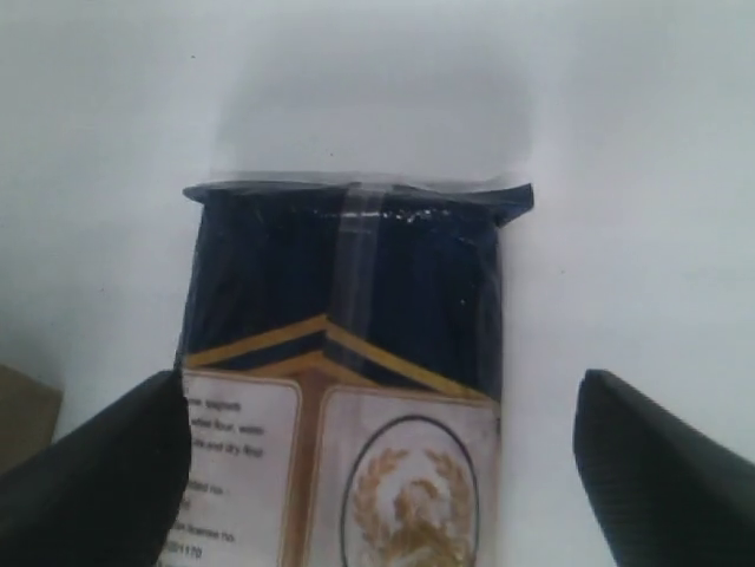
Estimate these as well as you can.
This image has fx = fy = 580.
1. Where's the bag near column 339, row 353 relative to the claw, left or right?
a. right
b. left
b. left
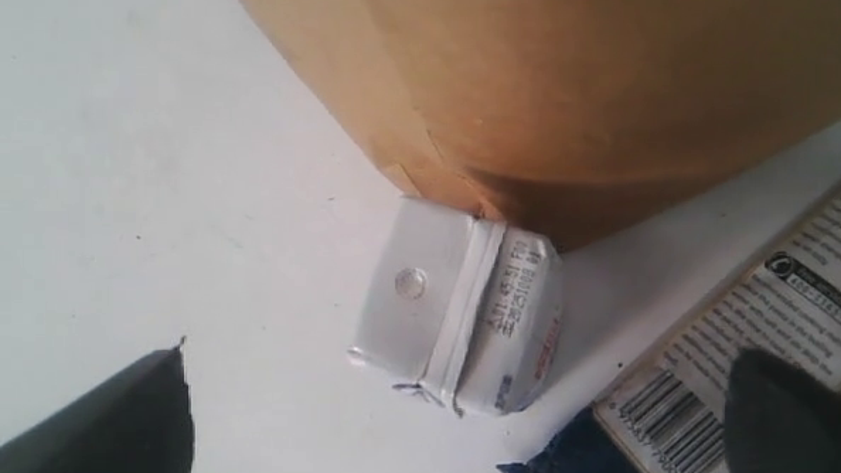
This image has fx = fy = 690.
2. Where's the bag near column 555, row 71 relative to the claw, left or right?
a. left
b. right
b. right
